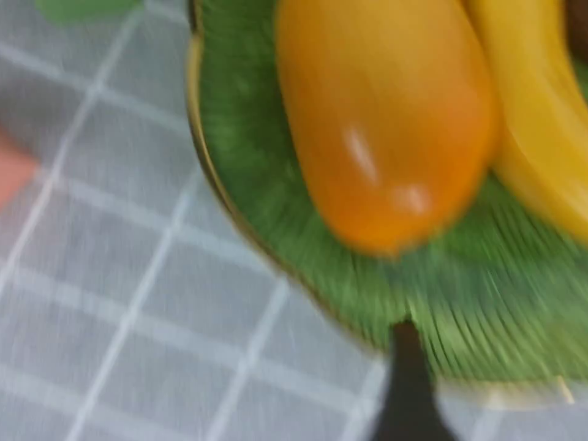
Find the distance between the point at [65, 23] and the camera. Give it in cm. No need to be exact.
22 cm
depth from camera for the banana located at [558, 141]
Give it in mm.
185 mm
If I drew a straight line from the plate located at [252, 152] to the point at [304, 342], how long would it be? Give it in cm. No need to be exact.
8 cm
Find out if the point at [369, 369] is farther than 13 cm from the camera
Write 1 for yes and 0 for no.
1
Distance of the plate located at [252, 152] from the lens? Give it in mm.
194 mm
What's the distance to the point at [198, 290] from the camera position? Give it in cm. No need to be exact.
22 cm
